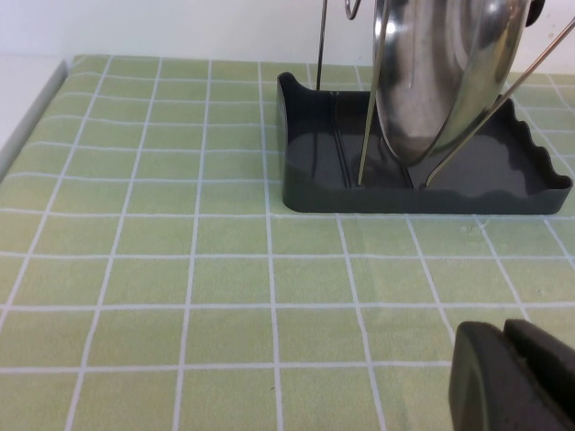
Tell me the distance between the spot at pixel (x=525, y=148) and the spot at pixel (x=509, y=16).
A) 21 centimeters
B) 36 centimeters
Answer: A
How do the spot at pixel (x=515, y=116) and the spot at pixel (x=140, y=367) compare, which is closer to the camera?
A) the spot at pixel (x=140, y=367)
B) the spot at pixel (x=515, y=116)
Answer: A
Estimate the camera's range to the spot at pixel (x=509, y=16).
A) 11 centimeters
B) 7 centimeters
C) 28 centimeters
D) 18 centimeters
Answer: C
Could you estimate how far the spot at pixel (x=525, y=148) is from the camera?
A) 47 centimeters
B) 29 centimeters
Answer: A
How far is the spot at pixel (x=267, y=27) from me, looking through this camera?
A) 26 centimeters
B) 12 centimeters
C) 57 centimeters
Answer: C
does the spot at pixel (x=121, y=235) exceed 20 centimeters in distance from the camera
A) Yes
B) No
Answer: A
